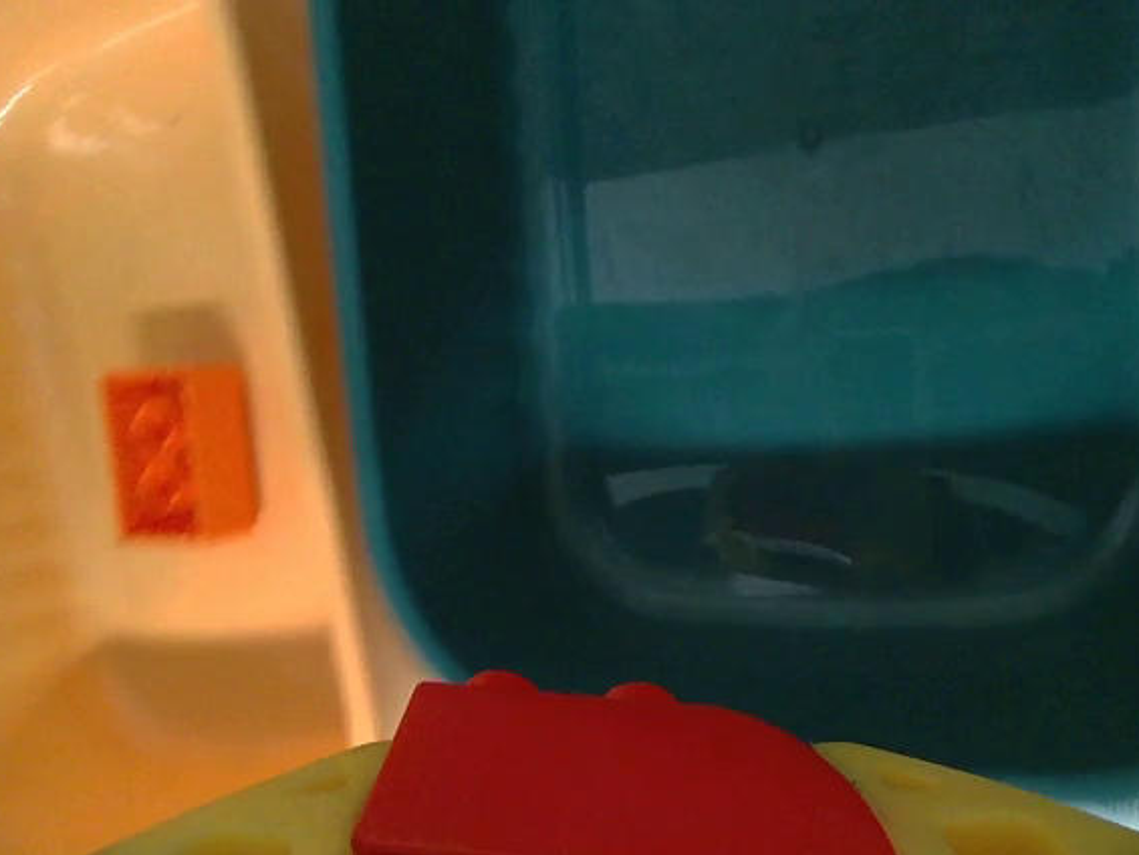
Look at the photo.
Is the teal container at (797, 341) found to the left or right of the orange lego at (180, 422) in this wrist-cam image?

right

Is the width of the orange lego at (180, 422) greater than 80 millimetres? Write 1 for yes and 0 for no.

0

